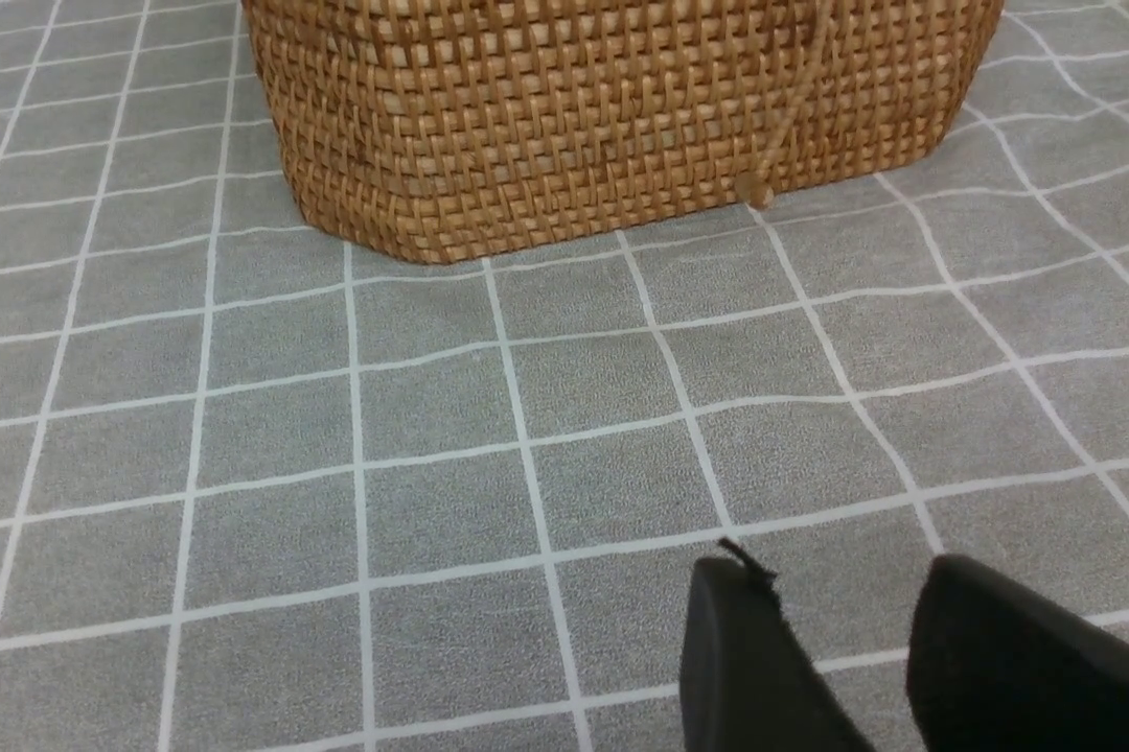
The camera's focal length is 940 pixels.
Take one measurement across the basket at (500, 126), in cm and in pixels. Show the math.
Physical size ≈ 23.5 cm
Opposite edges: (277, 131), (945, 131)
Apparent size = 945 - 277 = 668 px
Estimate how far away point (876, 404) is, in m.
0.269
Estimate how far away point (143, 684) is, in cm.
22.6
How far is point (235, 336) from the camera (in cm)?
31.1
